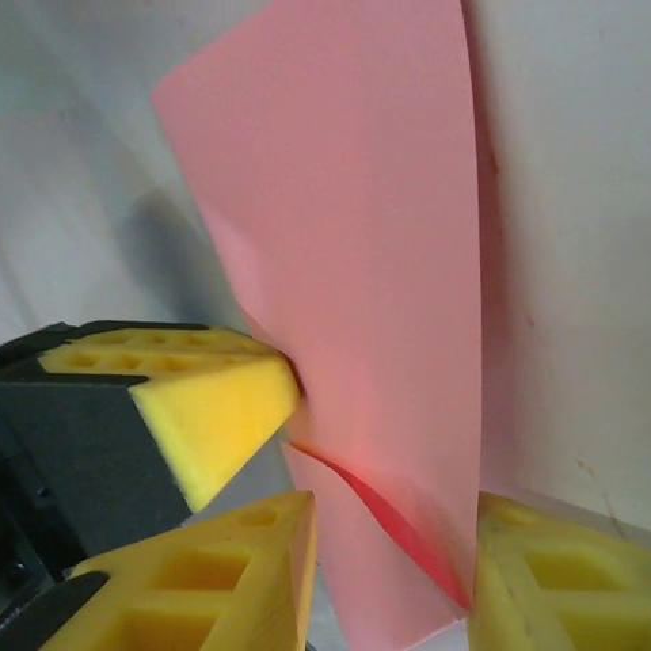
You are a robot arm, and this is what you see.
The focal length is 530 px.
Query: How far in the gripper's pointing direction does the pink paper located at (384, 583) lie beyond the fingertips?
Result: About 3.1 cm along the axis.
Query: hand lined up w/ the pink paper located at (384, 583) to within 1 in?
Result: no
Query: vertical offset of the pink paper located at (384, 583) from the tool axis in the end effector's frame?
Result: The gripper should go 5.9 cm down.
